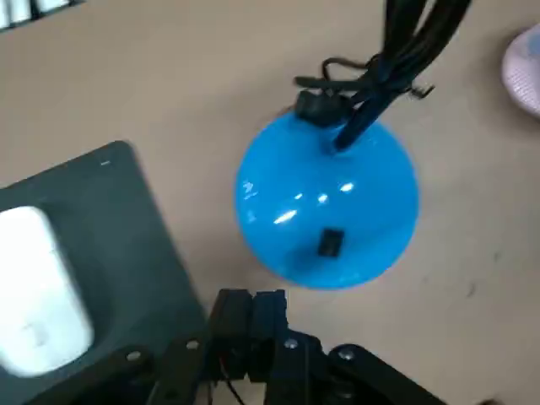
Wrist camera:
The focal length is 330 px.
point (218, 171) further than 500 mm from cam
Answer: No
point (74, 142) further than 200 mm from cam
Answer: Yes
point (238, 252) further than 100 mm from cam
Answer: Yes
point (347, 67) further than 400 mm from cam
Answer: No
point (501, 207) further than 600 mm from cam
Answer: No
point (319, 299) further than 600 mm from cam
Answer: No
